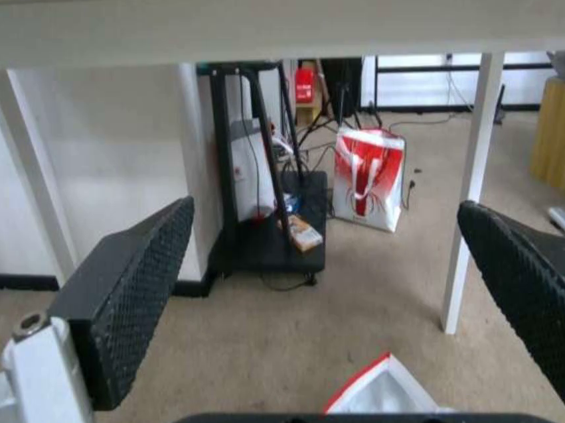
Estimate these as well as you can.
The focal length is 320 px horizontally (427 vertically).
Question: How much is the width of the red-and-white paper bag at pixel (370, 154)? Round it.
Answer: About 0.3 meters, judging by the image.

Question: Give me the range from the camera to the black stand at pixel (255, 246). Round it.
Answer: The black stand at pixel (255, 246) sits about 1.2 meters away.

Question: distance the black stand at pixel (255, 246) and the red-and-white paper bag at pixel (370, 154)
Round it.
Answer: 0.5 meters

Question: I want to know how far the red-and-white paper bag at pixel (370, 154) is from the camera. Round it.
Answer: Depth: 1.3 meters.

